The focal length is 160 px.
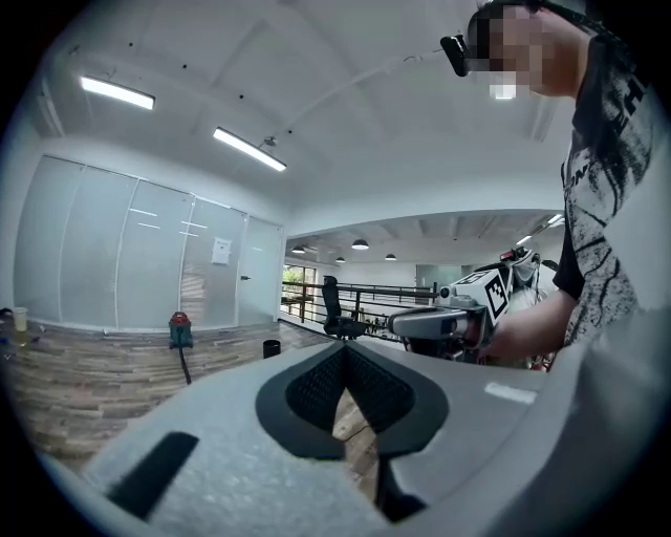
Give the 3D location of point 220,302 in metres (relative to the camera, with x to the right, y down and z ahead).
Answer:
(-2.280, 0.696, 2.556)

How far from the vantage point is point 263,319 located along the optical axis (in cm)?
333.0

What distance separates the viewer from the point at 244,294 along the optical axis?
9.769 feet

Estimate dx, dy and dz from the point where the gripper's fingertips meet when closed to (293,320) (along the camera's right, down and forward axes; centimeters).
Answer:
(-112.6, 122.7, 342.1)

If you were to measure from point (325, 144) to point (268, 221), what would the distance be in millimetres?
2080

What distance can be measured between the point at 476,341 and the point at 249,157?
413.8cm

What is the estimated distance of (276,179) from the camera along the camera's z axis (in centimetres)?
348.6

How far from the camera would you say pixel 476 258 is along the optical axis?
4679 mm

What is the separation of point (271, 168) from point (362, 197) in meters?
2.24

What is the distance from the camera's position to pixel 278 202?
360.5 cm

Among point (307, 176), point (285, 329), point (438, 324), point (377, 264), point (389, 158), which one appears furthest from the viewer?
point (377, 264)

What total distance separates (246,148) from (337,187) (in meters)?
1.88

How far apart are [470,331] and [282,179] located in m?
4.38

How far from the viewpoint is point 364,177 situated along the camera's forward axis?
2.80 m

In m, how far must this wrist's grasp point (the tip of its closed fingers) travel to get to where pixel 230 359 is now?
2.30

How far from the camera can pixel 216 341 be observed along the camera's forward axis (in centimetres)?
194.7

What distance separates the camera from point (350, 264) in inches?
252.89

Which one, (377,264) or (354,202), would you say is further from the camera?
(377,264)

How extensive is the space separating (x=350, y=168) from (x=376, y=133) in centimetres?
87.2

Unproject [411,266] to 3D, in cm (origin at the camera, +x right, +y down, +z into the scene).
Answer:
(262.2, 3.2, 558.4)

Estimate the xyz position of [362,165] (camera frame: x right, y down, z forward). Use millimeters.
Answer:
(434, -2037, 2868)

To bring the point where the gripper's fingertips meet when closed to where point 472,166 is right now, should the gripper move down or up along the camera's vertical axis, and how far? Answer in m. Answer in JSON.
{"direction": "up", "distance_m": 1.614}

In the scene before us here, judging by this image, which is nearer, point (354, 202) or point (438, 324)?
point (438, 324)

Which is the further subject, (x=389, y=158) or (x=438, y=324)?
(x=389, y=158)

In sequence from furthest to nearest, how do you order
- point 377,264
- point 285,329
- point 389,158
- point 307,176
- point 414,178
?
point 377,264, point 307,176, point 285,329, point 389,158, point 414,178

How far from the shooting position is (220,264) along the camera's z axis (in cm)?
257.1

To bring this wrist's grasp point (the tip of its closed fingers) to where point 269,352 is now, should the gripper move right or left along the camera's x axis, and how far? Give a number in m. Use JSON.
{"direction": "left", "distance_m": 0.861}
